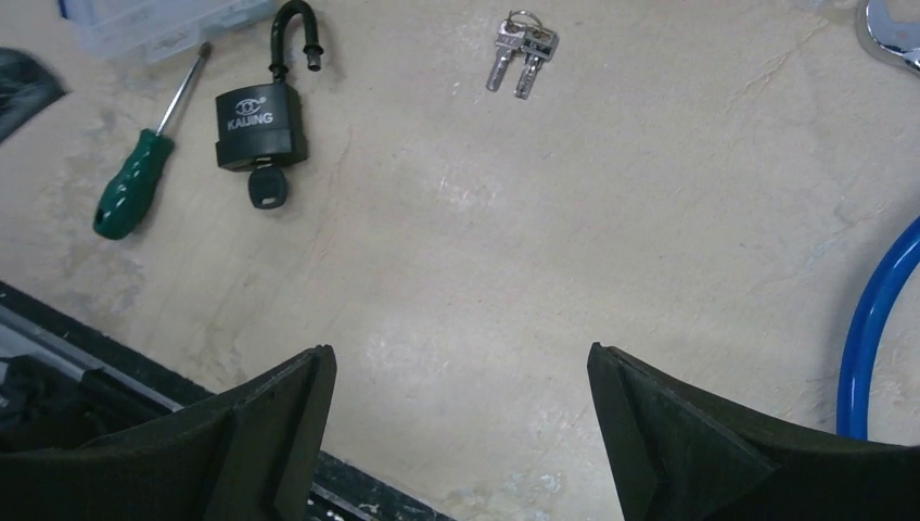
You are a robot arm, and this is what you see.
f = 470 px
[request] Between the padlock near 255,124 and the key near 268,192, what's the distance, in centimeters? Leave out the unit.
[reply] 4.4
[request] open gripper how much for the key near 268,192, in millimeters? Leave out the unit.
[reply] 27
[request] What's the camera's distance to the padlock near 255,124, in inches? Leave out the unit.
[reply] 11.8
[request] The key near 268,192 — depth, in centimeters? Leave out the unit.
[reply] 30.7
